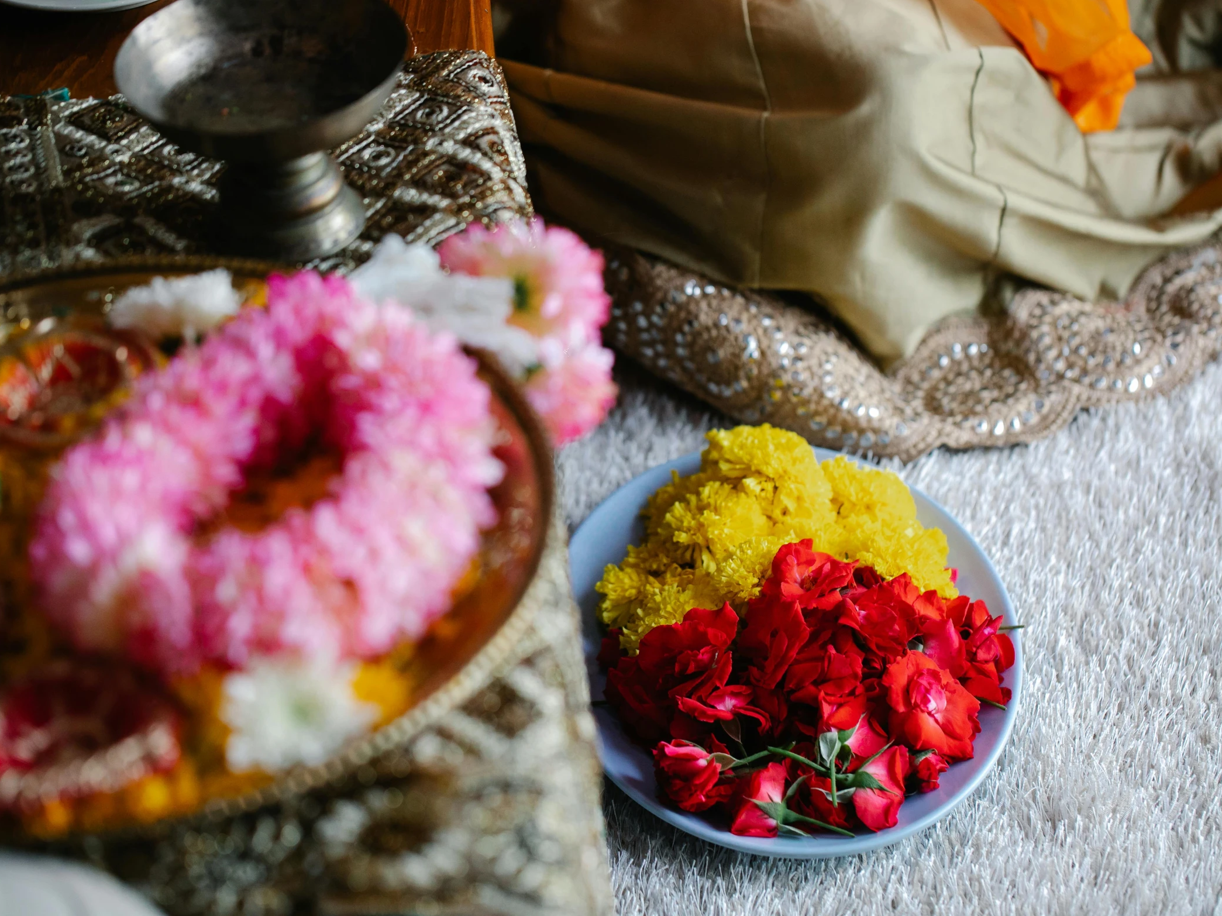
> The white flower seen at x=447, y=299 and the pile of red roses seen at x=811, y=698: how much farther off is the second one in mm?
Something like 211 mm.
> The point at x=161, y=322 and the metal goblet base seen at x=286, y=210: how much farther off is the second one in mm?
Something like 100 mm.
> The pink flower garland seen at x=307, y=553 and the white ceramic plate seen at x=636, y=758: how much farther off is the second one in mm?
Something like 346 mm.
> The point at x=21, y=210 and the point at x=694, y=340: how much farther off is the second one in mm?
Something like 342 mm.
